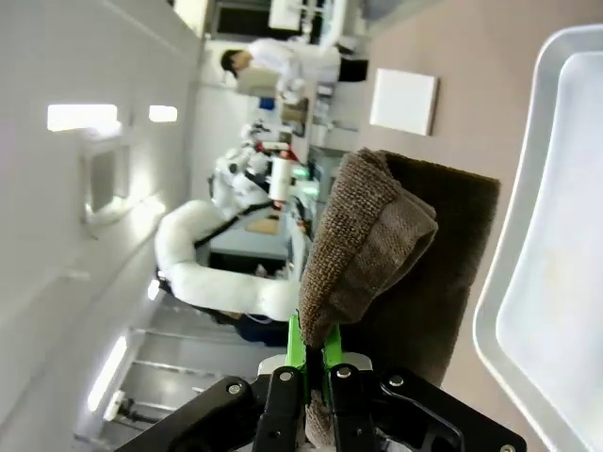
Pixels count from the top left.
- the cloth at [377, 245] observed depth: 0.11 meters
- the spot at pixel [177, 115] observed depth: 4.79 meters
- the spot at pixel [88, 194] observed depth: 2.53 meters
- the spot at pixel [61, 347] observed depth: 2.09 meters
